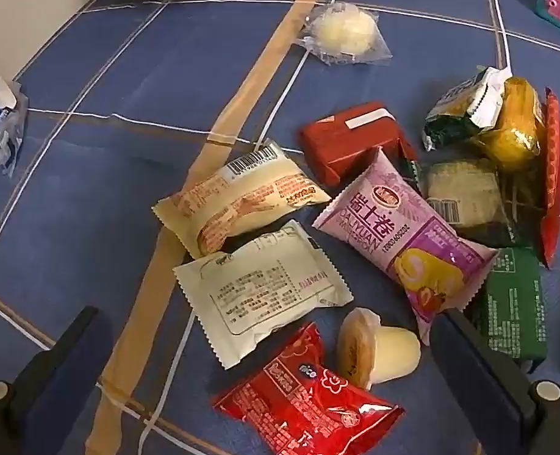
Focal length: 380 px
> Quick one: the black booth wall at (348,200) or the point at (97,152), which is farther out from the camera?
The camera can't see the black booth wall from here.
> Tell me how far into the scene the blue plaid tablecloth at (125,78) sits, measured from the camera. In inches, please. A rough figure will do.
The camera sees the blue plaid tablecloth at (125,78) at a depth of 14 in.
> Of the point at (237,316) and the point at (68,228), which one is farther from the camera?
Of the pair the point at (68,228) and the point at (237,316), the one farther out is the point at (68,228).
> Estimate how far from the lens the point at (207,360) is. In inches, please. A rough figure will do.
The distance between the lens and the point at (207,360) is 9 in.
